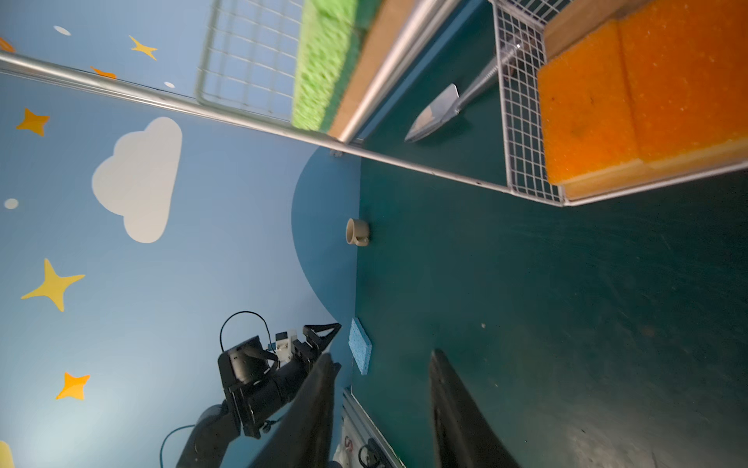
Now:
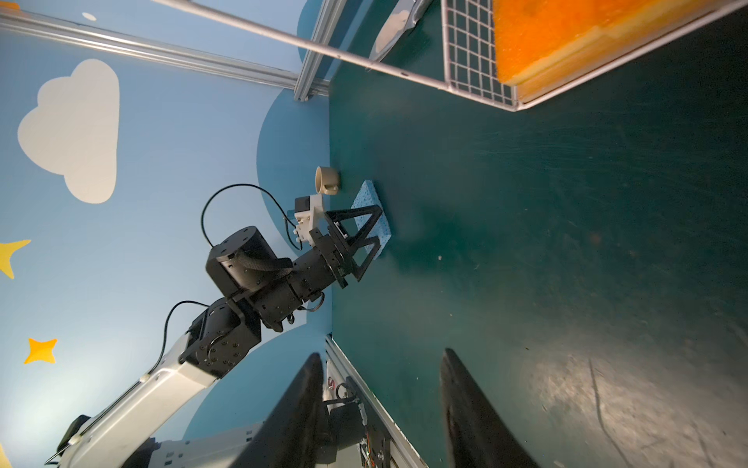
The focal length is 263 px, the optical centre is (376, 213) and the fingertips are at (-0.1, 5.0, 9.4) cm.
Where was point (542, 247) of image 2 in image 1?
[594, 331]
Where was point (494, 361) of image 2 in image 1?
[546, 439]
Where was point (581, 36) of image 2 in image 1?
[625, 163]
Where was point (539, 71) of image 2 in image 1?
[586, 179]
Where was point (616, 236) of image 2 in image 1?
[669, 333]
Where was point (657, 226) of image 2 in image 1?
[708, 330]
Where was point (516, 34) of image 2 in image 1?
[564, 149]
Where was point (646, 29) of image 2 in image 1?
[683, 167]
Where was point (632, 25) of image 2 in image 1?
[670, 163]
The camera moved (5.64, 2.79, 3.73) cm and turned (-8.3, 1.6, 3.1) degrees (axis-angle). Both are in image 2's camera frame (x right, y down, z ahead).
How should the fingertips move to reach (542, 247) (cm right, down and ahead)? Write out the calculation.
Match in image 1: (594, 331)
Lens distortion: small
Corrected for the turn = (594, 331) rotated by (8.3, -1.6, -3.1) degrees = (577, 275)
Shift in x = 577 - 542 = 35 px
Pixels from centre = 577 - 376 = 201 px
Depth = (focal length * move right - pixels from centre * move ahead) / shift = (263 * 5.64 - 201 * 3.73) / 35 = (1483.32 - 749.73) / 35 = 733.59 / 35 = 21.0 cm
Right of the camera: about 13.3 cm
Down from the camera: about 2.5 cm
Offset = (right, down, depth) - fingertips = (13.3, 2.5, 21.0) - (-0.1, 5.0, 9.4) = (13.4, -2.5, 11.6) cm
Between the fingers? no
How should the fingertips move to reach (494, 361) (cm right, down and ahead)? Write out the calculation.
Match in image 1: (546, 439)
Lens distortion: small
Corrected for the turn = (546, 439) rotated by (8.3, -1.6, -3.1) degrees = (529, 369)
Shift in x = 529 - 494 = 35 px
Pixels from centre = 529 - 376 = 153 px
Depth = (focal length * move right - pixels from centre * move ahead) / shift = (263 * 5.64 - 153 * 3.73) / 35 = (1483.32 - 570.69) / 35 = 912.63 / 35 = 26.1 cm
Right of the camera: about 11.7 cm
Down from the camera: about 13.8 cm
Offset = (right, down, depth) - fingertips = (11.7, 13.8, 26.1) - (-0.1, 5.0, 9.4) = (11.8, 8.8, 16.7) cm
Between the fingers? no
